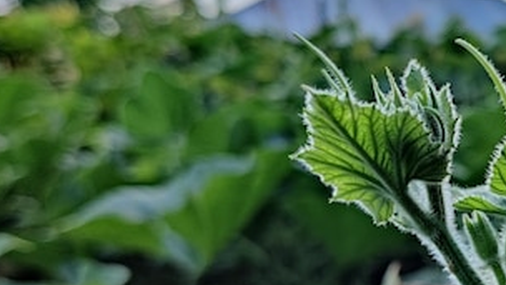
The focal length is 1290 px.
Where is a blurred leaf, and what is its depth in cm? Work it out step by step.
Location: (182, 210)
Opposite edges: (60, 234), (285, 172)
Size in the image = √((285 − 60)² + (234 − 172)²) = 233 px
Actual size ≈ 17.6 cm
Distance from the camera = focal length × actual size / size in the image = 1290 × 17.6 / 233 = 97.4 cm
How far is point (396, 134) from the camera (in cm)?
51.3
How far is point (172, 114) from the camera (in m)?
1.317
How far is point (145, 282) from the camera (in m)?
1.176
